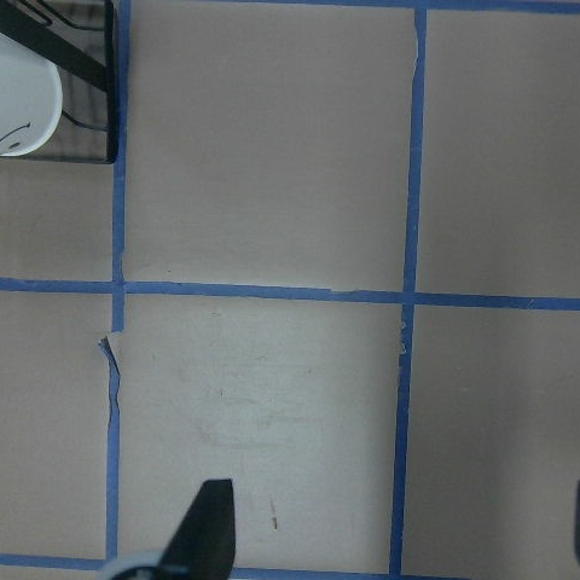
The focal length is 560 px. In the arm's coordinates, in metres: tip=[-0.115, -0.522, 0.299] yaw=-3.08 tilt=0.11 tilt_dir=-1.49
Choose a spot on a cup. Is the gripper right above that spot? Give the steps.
Cup: at (13, 85)
Spot straight below the gripper: (376, 361)
Gap right in the image ≈ -0.219 m
Gap up in the image ≈ 0.188 m
Image right, in the arm's axes = (cos(yaw), sin(yaw)) = (cos(-3.08), sin(-3.08)) = (-0.998, -0.062)
Image up, in the arm's axes = (-sin(yaw), cos(yaw)) = (0.062, -0.998)
Move = gap right * image right + gap up * image up = -0.219 * (-0.998, -0.062) + 0.188 * (0.062, -0.998) = (0.230, -0.174) m
New position = tip + move = (-0.115, -0.522) + (0.230, -0.174) = (0.115, -0.696) m
Length of the move = sqrt(0.230^2 + (-0.174)^2) = 0.288 m
Lined up (within 0.02 m)? 0.288 >= 0.02, so no
